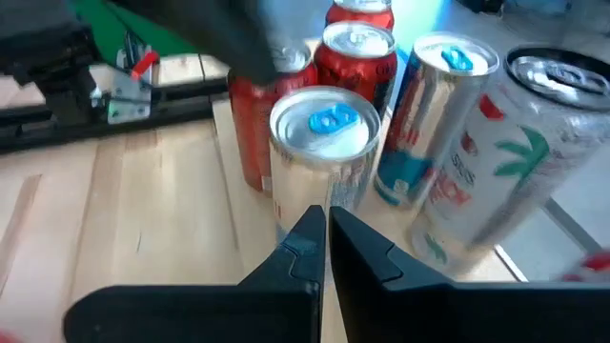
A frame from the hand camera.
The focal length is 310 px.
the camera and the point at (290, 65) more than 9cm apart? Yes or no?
Yes
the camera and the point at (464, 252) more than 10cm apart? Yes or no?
Yes
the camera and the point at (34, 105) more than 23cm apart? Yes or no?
Yes
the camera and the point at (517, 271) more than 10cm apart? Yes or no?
Yes
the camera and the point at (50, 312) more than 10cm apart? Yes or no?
Yes
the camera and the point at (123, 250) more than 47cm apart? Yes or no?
No
